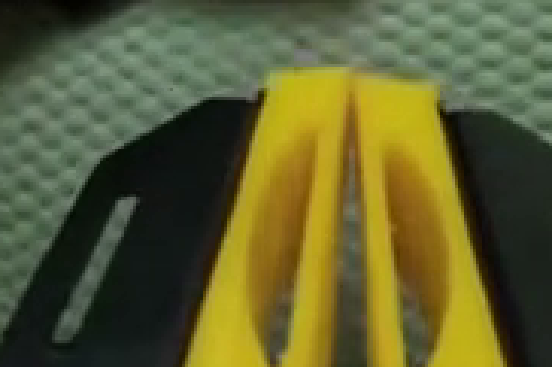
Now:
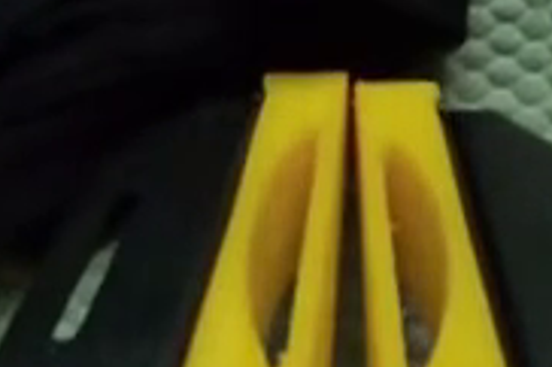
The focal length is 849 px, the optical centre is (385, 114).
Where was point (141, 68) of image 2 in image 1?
out of view
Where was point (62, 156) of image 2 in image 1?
out of view
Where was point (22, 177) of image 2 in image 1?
out of view
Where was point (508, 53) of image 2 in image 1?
out of view
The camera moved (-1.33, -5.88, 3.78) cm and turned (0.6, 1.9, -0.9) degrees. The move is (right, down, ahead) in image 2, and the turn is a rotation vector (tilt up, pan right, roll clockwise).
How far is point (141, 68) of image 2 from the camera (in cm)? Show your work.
Match in image 1: out of view, so can't triangulate
Estimated depth ≈ 17.4 cm
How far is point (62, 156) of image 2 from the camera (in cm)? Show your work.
Match in image 1: out of view, so can't triangulate
Estimated depth ≈ 17.0 cm
